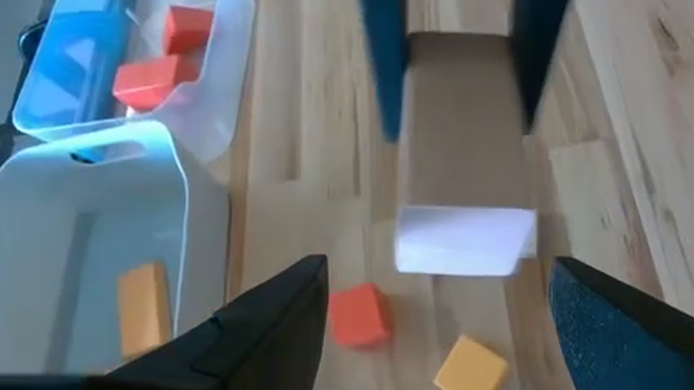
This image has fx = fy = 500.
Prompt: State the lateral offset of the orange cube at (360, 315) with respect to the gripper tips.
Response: 0.04 m left.

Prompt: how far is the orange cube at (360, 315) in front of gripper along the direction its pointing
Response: 0.15 m.

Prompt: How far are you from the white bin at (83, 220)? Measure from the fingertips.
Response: 0.39 m.

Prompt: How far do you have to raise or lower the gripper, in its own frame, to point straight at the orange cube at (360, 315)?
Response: 0.11 m down.

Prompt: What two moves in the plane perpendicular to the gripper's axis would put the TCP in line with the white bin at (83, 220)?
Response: 0.27 m left, 0.10 m down.

